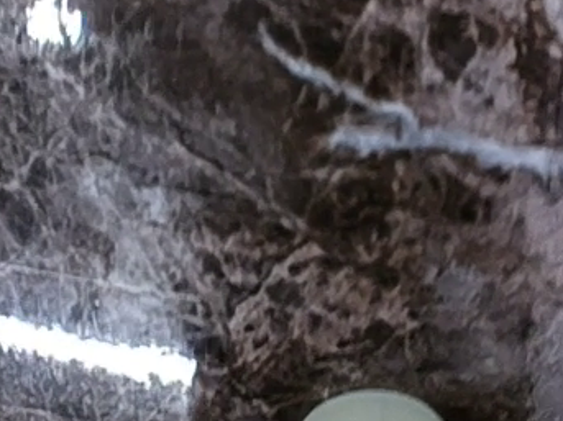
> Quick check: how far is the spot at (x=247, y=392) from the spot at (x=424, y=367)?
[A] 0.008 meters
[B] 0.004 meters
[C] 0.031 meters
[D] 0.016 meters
C
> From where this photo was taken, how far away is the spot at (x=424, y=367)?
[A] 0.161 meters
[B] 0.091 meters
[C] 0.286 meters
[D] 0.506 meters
B
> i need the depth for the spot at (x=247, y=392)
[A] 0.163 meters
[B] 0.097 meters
B
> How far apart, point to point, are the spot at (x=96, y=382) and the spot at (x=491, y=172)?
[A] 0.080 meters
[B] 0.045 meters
A
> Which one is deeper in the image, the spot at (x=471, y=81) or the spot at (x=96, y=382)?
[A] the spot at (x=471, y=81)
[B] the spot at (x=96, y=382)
B
